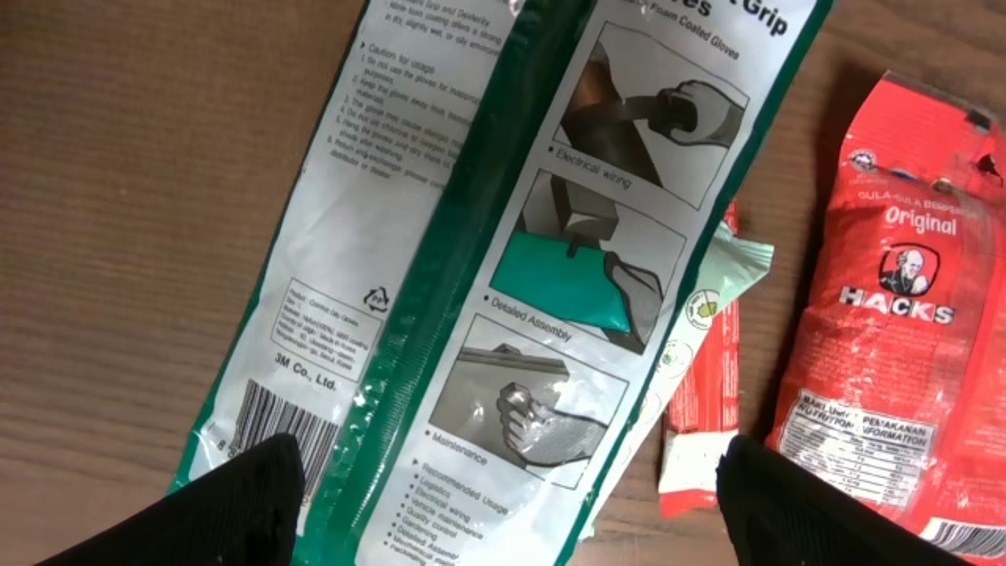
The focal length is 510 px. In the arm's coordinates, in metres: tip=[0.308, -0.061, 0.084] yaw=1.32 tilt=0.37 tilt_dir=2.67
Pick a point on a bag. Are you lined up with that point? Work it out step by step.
Bag: pixel (451, 387)
Spot straight below the gripper: (487, 381)
Gap right in the image ~ -0.011 m
Gap up in the image ~ -0.003 m
Image right, in the arm's axes = (cos(yaw), sin(yaw)) = (cos(1.32), sin(1.32)) = (0.248, 0.969)
Image up, in the arm's axes = (-sin(yaw), cos(yaw)) = (-0.969, 0.248)
Move = gap right * image right + gap up * image up = -0.011 * (0.248, 0.969) + (-0.003) * (-0.969, 0.248) = (0.000, -0.011) m
Target = tip + move = (0.308, -0.061) + (0.000, -0.011) = (0.308, -0.072) m
Distance to move = sqrt(0.000**2 + (-0.011)**2) = 0.011 m
Lined up (within 0.02 m)? 0.011 < 0.02, so yes
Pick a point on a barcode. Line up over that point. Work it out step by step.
Barcode: pixel (271, 417)
Spot straight below the gripper: (487, 381)
Gap right in the image ~ -0.068 m
Gap up in the image ~ -0.015 m
Image right, in the arm's axes = (cos(yaw), sin(yaw)) = (cos(1.32), sin(1.32)) = (0.248, 0.969)
Image up, in the arm's axes = (-sin(yaw), cos(yaw)) = (-0.969, 0.248)
Move = gap right * image right + gap up * image up = -0.068 * (0.248, 0.969) + (-0.015) * (-0.969, 0.248) = (-0.002, -0.070) m
Target = tip + move = (0.308, -0.061) + (-0.002, -0.070) = (0.306, -0.131) m
Distance to move = sqrt((-0.002)**2 + (-0.070)**2) = 0.070 m
Lined up before moving (within 0.02 m)? 0.070 >= 0.02, so no
